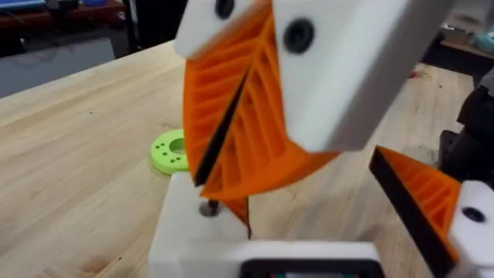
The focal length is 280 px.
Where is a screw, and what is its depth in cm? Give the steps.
Pixel: (208, 208)
Edge pixels: (199, 208), (221, 210)
Size in pixels = sqrt((221 - 199)^2 + (210 - 208)^2) = 22 px
Physical size: about 1.0 cm
Depth = focal length * physical size / size in pixels = 280 * 1.0 / 22 = 12.7 cm
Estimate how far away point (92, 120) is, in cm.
47.5
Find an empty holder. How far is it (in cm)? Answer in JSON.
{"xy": [189, 231], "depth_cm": 11.2}
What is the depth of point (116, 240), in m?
0.31
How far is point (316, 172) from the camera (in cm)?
42.1
